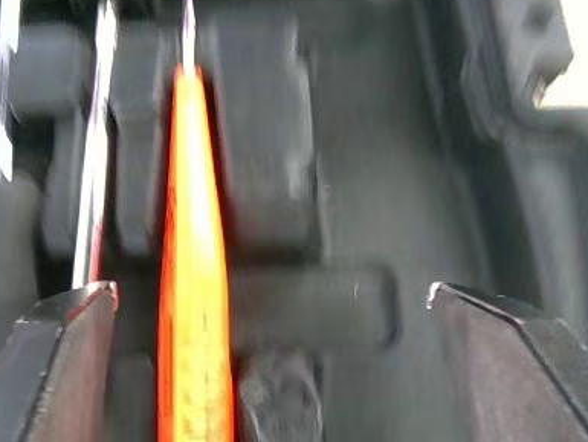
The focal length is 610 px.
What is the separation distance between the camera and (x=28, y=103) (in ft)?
0.42

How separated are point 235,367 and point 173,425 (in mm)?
19

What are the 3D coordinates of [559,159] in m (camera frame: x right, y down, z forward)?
(0.050, -0.011, 0.121)

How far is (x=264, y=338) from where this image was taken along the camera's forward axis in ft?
0.42

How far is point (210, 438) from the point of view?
0.333 ft

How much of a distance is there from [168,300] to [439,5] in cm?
9.1

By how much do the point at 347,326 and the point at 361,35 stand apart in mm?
71

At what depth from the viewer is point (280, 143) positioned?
125 mm

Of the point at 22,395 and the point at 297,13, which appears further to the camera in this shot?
the point at 297,13

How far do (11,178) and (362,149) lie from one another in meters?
0.08

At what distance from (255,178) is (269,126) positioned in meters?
0.01

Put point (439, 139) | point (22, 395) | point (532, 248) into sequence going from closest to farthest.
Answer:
1. point (22, 395)
2. point (532, 248)
3. point (439, 139)

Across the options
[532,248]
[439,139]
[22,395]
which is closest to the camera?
[22,395]

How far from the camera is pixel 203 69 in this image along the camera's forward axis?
13.2cm

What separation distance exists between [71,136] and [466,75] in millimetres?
86

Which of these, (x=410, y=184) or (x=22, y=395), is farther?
(x=410, y=184)

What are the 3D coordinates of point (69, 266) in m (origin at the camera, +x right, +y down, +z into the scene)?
(-0.047, 0.009, 0.123)

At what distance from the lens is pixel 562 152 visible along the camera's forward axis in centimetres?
12.1

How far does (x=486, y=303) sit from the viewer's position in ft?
0.43

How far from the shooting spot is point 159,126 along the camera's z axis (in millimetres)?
129

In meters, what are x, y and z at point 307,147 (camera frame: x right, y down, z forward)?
(0.003, -0.015, 0.125)

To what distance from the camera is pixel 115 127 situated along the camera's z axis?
0.429ft
